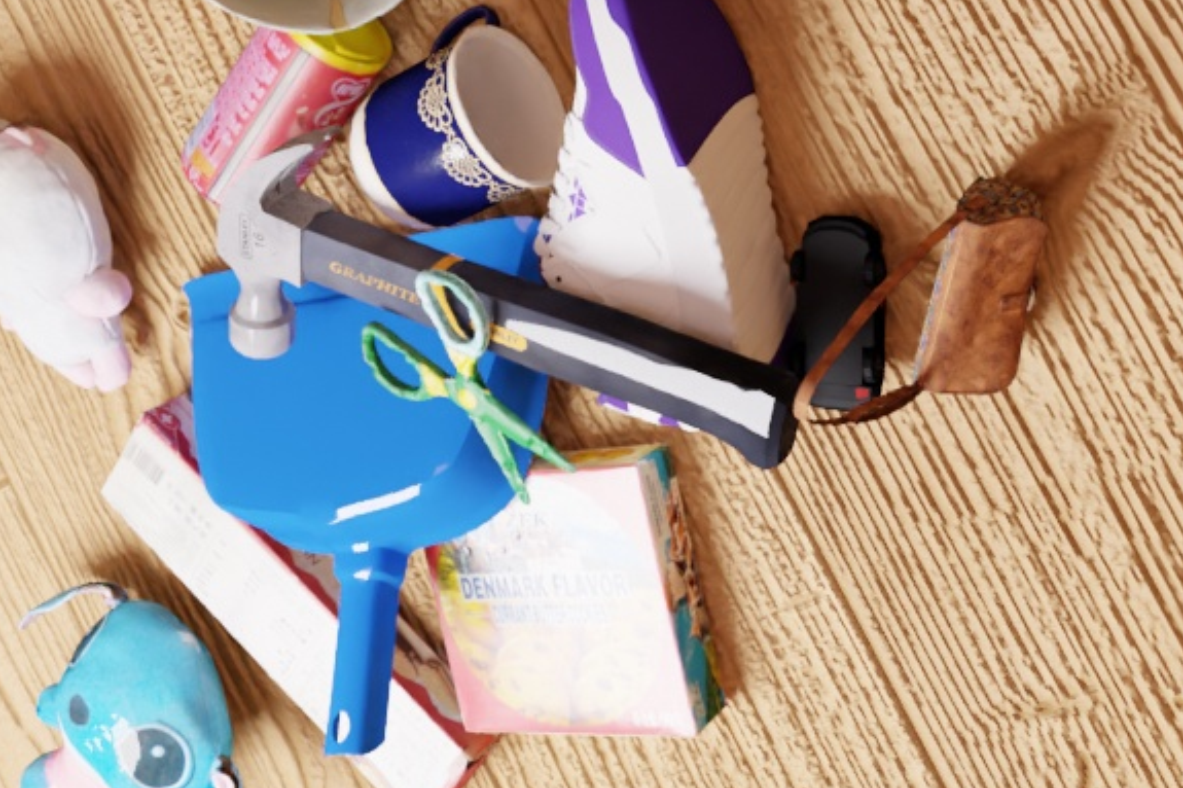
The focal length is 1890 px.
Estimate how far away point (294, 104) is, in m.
0.974
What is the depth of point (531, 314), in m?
0.883
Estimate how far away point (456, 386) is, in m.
0.881
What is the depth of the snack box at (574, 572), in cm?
98.7
